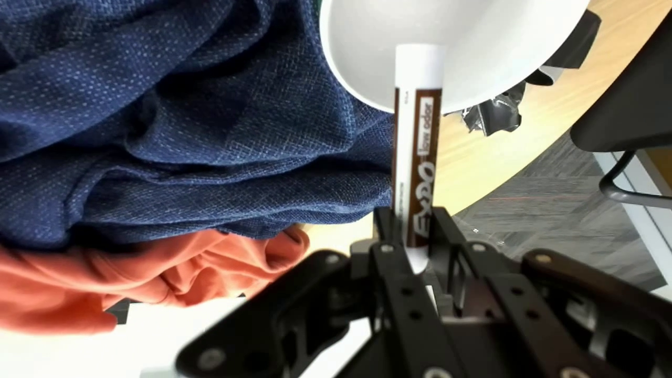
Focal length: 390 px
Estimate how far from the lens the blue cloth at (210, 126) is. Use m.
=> That's 0.24 m.
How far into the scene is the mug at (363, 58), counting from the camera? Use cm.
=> Its depth is about 21 cm.
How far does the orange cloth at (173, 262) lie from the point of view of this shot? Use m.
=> It's about 0.36 m away.
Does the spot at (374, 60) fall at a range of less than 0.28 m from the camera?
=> yes
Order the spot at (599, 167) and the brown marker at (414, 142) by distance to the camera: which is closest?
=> The brown marker at (414, 142) is closer to the camera.
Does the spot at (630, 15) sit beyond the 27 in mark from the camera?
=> no
